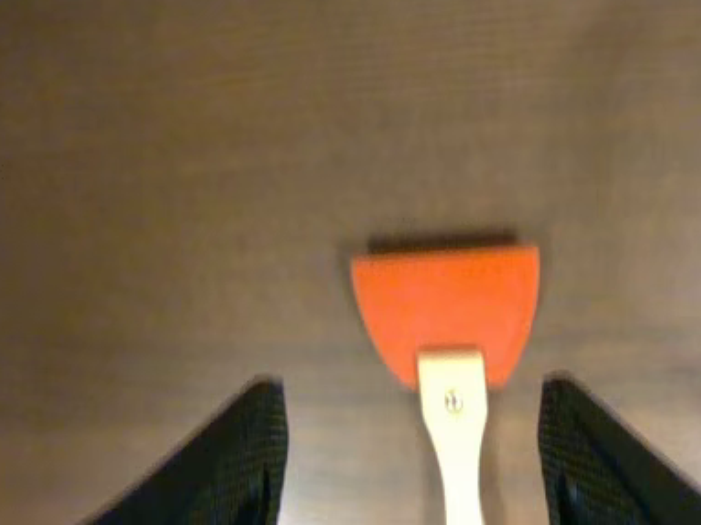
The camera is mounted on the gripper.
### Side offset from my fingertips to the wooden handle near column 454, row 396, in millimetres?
right by 21

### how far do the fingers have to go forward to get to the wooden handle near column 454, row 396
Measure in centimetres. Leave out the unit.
17.1

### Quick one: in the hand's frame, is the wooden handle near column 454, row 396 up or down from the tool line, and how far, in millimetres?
down by 167

